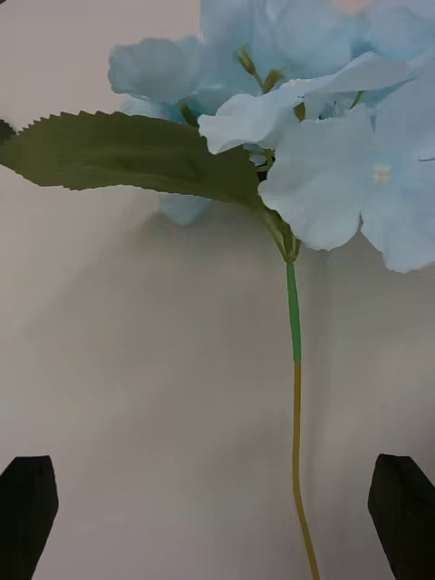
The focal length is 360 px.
Does the point at [230, 505] sit beyond the 17 in mark from the camera?
Answer:
no
what is distance of the point at [176, 406] to the camera
Report lengths in inches.
Answer:
7.9
How far apart are the point at [357, 457] and the point at [175, 524] in real space, point to point? Report lengths in inches.
Answer:
4.1
Say the depth of the point at [357, 457]. Report lengths in inches.
Answer:
7.4
Camera-to-point at [185, 485] range? Report lengths in inches.
Answer:
7.6
Tell me the distance from the camera to the point at [278, 270]. Report lengths in inches.
Answer:
8.4
camera to the point at [175, 524] distance pls
Report lengths in inches.
Answer:
7.4
